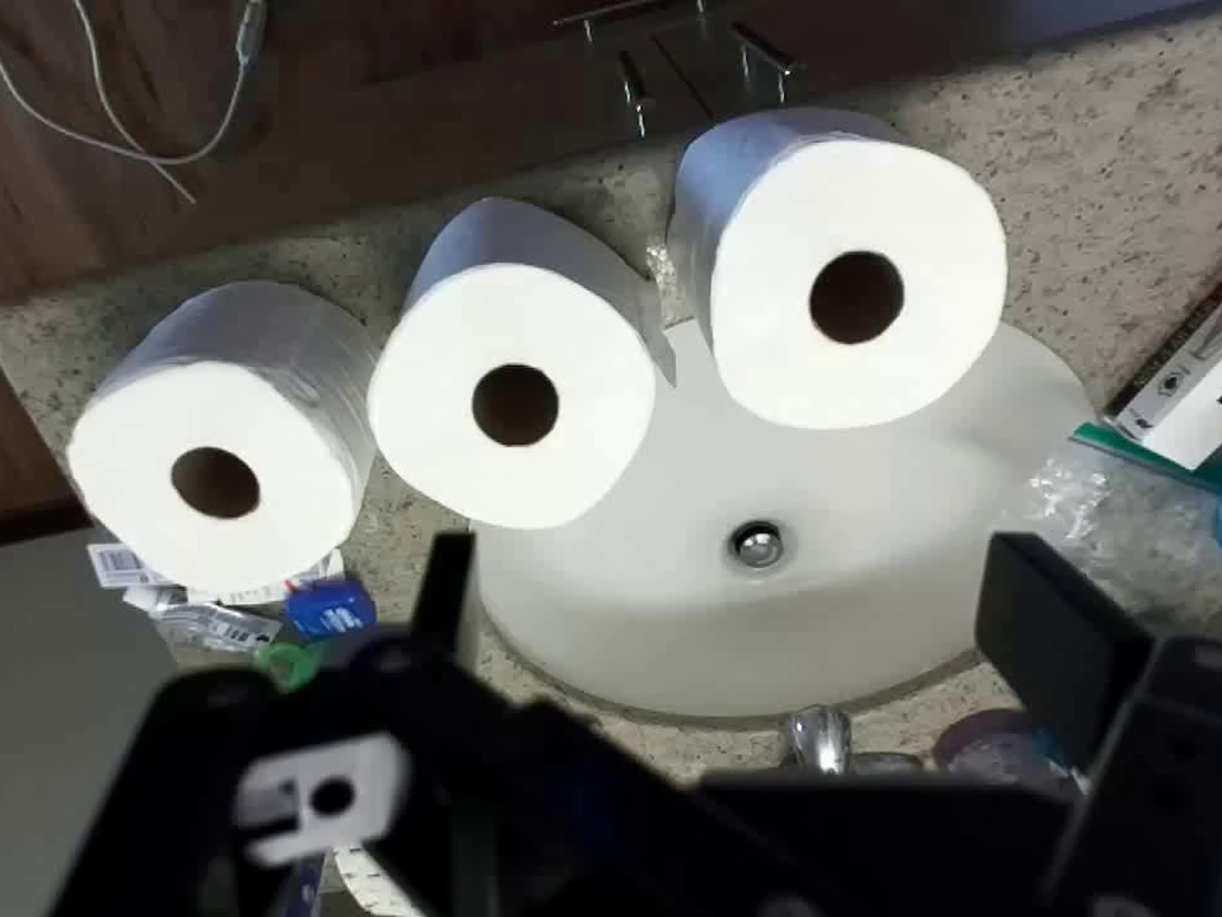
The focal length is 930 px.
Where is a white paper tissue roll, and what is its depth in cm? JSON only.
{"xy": [223, 443], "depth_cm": 44.3}
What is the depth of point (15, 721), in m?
1.155
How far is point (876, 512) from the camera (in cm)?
64.0
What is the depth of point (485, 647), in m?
0.668
